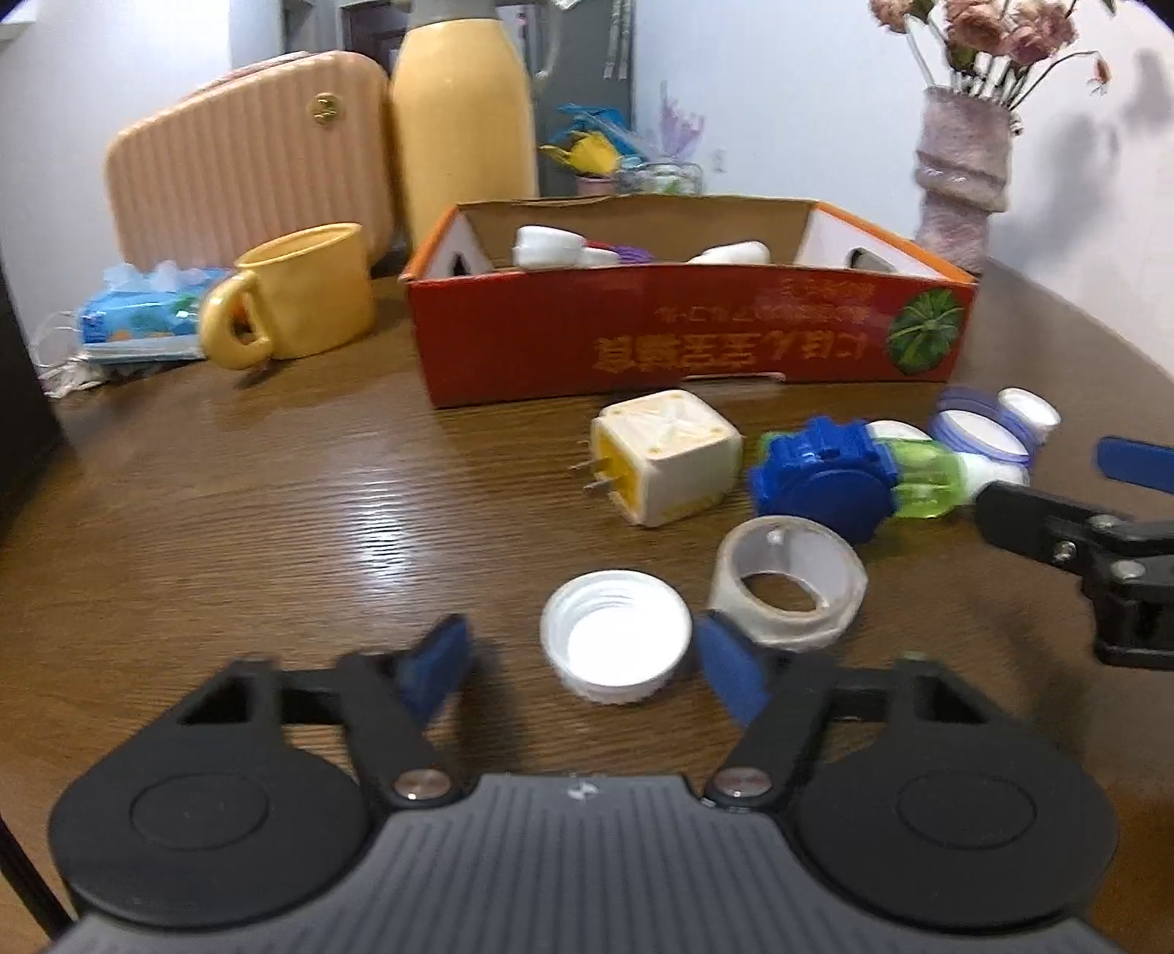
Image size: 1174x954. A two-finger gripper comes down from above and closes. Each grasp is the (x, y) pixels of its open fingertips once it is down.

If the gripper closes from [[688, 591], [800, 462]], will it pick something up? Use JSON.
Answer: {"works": false, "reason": "misses"}

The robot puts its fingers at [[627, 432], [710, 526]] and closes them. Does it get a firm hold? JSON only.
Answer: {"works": true}

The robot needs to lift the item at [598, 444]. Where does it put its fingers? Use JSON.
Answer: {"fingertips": [[586, 431], [696, 553]]}

